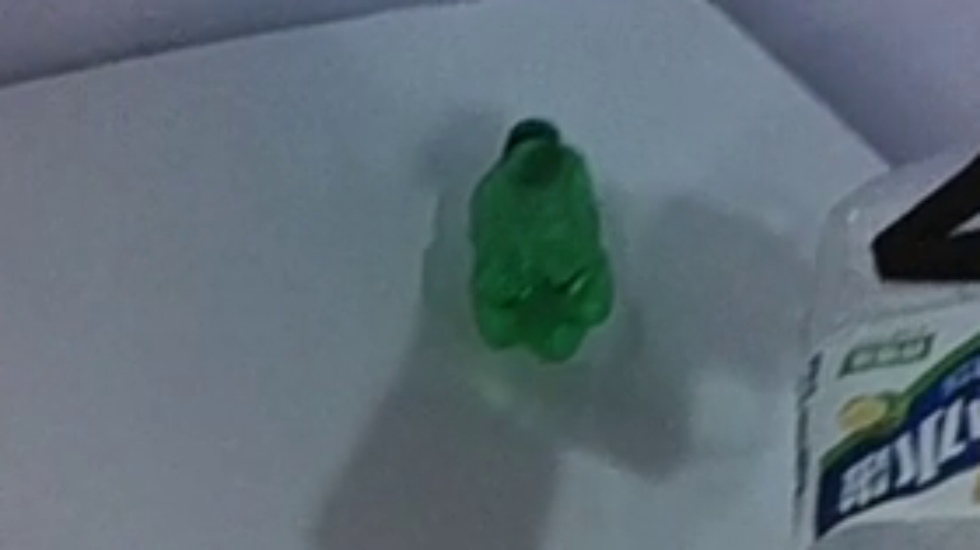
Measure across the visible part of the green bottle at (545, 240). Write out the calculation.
Real size ≈ 5.7 cm
Opposite edges: (470, 245), (599, 238)
Size in the image = √((599 − 470)² + (245 − 238)²) = 129 px
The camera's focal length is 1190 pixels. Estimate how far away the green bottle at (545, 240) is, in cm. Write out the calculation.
Distance = focal length × real size / size in the image = 1190 × 5.7 / 129 = 52.6 cm
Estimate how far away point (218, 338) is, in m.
0.48
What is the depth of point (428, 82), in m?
0.65
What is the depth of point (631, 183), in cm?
65.3
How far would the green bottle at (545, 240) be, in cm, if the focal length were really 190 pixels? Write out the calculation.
Distance = focal length × real size / size in the image = 190 × 5.7 / 129 = 8.4 cm
